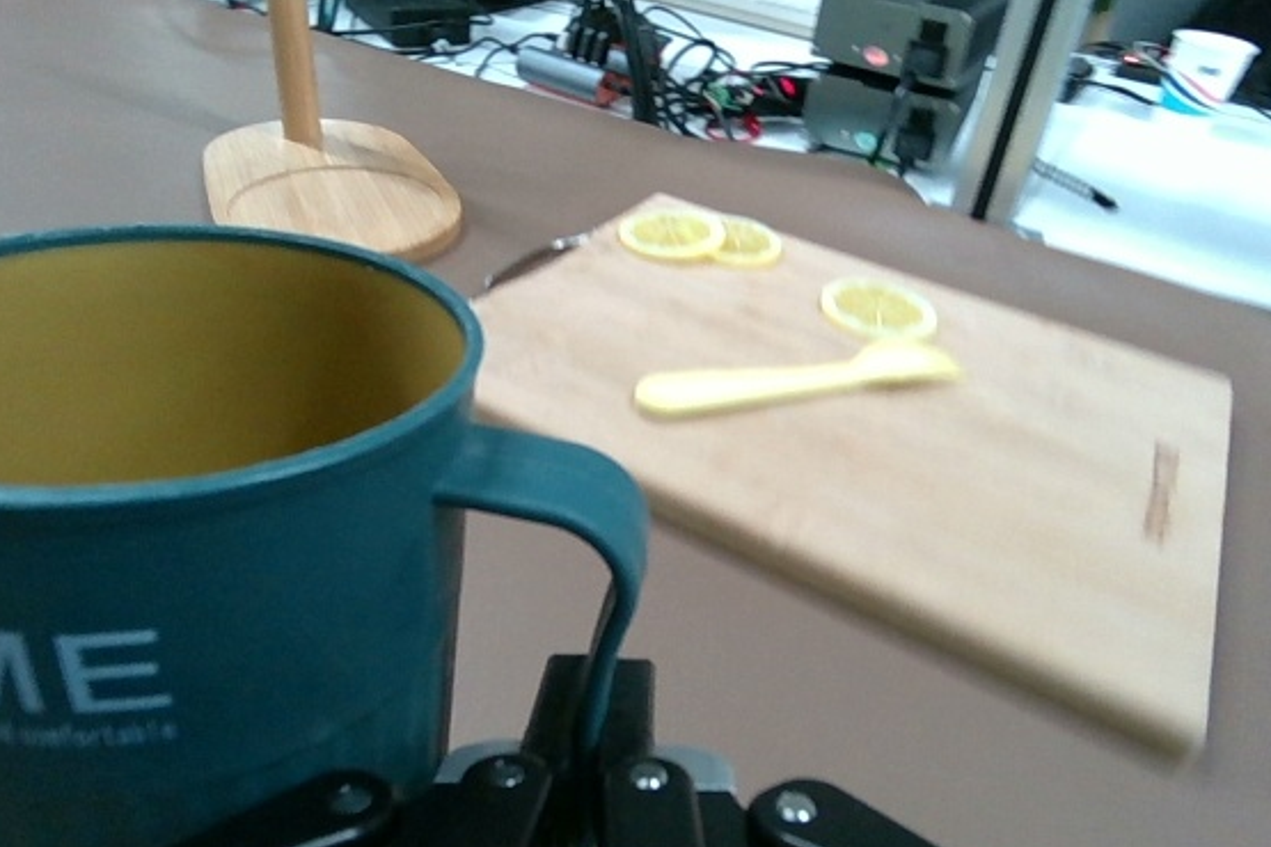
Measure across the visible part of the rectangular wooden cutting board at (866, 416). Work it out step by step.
True span ≈ 32.4 cm
Endpoints: (538, 268), (1216, 574)
Span in the image = √((1216 - 538)² + (574 - 268)²) = 744 px
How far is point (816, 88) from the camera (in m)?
0.712
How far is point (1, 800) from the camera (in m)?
0.092
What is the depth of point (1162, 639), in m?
0.291
